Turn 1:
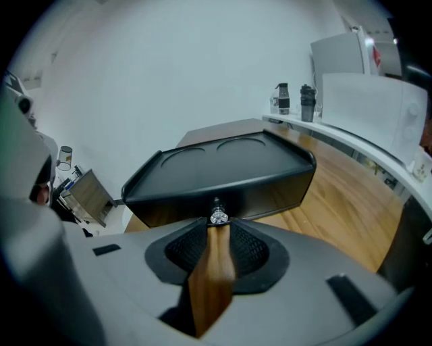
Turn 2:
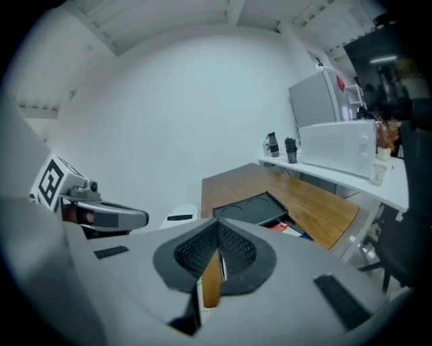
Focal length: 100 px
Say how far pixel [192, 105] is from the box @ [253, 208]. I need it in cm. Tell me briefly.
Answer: From pixel [192, 105] to the box @ [253, 208] it is 102.5 centimeters.
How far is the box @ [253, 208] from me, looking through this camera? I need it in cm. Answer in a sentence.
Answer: As far as I can tell, the box @ [253, 208] is 33.9 centimeters from the camera.
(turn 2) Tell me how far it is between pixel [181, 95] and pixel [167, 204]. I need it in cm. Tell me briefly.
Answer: The 3D distance between pixel [181, 95] and pixel [167, 204] comes to 119.5 centimeters.
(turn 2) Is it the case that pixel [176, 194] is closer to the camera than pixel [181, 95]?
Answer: nope
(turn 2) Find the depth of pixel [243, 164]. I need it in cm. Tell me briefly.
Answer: The picture puts pixel [243, 164] at a depth of 109.2 centimeters.
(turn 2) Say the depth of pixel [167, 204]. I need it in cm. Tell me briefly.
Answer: The camera is separated from pixel [167, 204] by 108.2 centimeters.
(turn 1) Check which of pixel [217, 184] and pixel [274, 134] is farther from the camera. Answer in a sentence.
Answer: Looking at pixel [217, 184] and pixel [274, 134], the one further back is pixel [274, 134].
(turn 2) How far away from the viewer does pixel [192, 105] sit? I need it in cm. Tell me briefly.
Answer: The z-distance from the camera to pixel [192, 105] is 89.7 centimeters.
